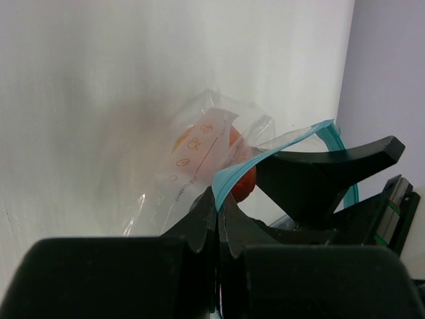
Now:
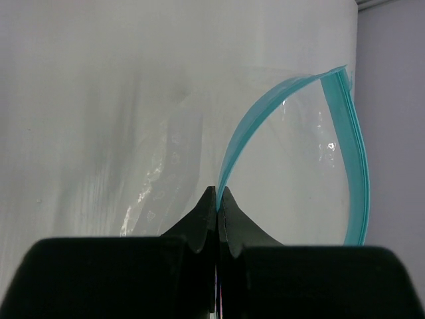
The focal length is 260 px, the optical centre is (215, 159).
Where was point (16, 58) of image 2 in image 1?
out of view
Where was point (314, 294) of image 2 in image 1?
on the gripper
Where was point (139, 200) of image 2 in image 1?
moved
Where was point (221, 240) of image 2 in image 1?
on the gripper
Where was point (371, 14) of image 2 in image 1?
out of view
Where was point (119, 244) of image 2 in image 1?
on the gripper
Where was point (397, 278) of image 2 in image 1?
on the gripper
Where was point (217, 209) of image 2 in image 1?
on the gripper
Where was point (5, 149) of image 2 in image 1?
out of view
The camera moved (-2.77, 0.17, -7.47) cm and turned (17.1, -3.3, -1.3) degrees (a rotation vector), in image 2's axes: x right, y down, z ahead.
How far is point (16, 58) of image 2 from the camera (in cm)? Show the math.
In image 1: out of view, so can't triangulate
Estimated depth ~ 17.1 cm
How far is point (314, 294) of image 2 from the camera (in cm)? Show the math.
In image 1: it moves with the camera, so can't triangulate
Estimated depth ~ 2.9 cm
